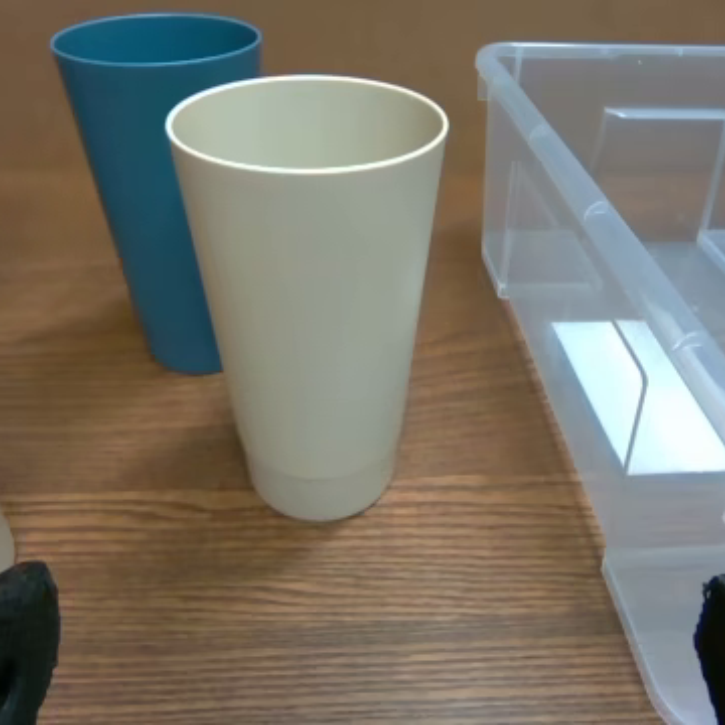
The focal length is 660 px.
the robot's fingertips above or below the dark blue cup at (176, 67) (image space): Below.
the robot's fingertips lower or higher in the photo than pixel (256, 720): Higher.
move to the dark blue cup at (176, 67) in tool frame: 81mm to the left / 65mm up / 210mm forward.
